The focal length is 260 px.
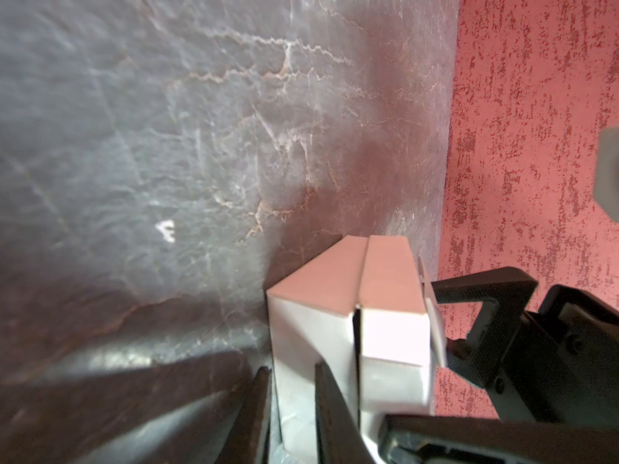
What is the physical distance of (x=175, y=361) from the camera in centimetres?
6.8

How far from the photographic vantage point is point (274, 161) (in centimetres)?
9.5

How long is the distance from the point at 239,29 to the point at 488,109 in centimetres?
59.8

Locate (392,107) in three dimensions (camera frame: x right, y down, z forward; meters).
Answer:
(0.065, -0.092, 0.211)

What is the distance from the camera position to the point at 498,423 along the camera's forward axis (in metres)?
0.077

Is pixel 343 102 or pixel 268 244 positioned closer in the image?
pixel 268 244

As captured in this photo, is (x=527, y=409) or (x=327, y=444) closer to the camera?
(x=327, y=444)

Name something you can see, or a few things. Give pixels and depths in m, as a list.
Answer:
- box [311,293]: 0.094 m

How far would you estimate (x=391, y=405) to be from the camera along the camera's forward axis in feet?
0.278

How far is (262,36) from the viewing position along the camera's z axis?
0.085 meters

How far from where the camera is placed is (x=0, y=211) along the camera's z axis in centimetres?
3.9

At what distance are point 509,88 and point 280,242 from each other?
0.606 meters

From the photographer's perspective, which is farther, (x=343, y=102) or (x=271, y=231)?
(x=343, y=102)

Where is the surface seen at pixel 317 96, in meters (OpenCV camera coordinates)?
(0.003, -0.057, 0.117)

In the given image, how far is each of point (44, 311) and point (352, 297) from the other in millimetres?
78

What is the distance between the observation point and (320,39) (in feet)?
0.379

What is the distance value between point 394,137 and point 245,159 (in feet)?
0.563

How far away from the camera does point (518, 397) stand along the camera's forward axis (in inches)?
5.31
